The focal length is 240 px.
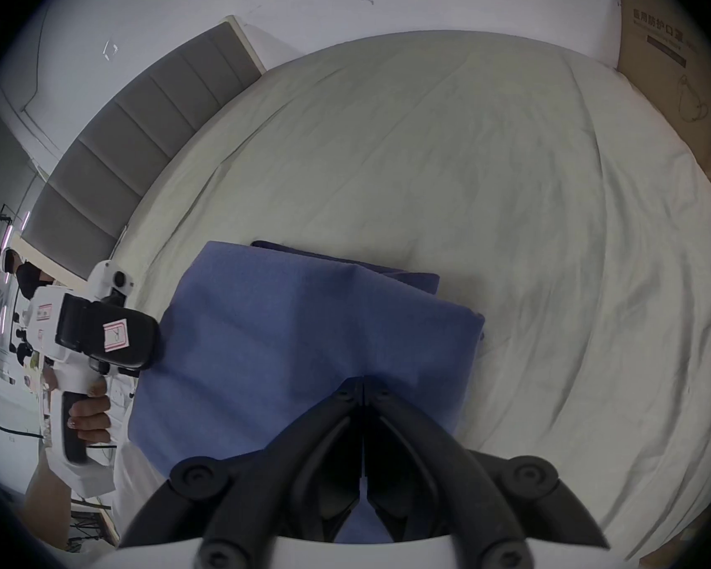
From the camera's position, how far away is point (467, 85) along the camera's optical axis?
0.223 m

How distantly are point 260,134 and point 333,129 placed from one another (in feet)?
0.522

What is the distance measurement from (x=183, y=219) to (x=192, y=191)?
0.068 metres

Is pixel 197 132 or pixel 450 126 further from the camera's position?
pixel 197 132

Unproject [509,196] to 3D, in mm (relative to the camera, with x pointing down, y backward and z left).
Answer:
(-65, -143, -114)

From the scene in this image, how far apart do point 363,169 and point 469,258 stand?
0.125m

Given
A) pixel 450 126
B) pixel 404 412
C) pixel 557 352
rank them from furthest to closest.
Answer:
pixel 450 126 > pixel 557 352 > pixel 404 412

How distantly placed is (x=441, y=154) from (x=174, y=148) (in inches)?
35.28

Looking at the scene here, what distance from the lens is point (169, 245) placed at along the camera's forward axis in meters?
0.277

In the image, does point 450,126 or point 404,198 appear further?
point 450,126

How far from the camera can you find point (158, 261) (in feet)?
0.895

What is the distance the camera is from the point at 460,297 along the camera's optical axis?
5.10 inches

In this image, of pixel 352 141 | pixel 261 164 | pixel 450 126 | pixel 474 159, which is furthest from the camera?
pixel 261 164

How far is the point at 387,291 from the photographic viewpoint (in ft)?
0.393

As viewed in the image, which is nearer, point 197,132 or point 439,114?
point 439,114

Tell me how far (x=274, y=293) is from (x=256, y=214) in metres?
0.121

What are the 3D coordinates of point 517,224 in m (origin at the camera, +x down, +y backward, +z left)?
(-0.041, -0.133, -0.110)

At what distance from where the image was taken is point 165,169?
1.753ft

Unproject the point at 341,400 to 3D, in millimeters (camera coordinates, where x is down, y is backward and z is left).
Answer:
(45, -84, 5)

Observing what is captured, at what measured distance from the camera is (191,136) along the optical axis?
0.619m

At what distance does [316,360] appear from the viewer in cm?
12.9

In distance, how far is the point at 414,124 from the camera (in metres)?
0.208

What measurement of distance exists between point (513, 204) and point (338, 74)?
464 mm
